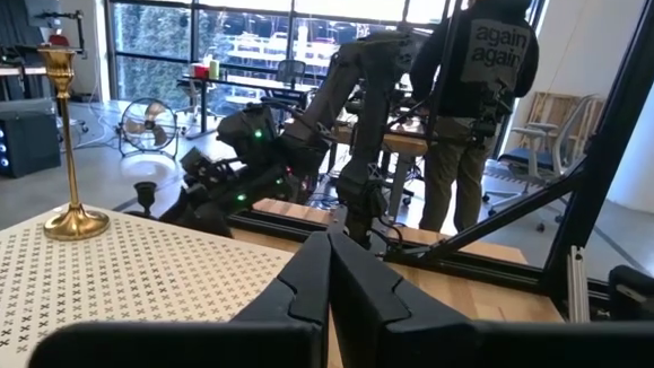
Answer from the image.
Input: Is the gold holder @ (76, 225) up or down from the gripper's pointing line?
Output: You'd move down.
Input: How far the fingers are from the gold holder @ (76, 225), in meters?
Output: About 0.404 m straight-line.
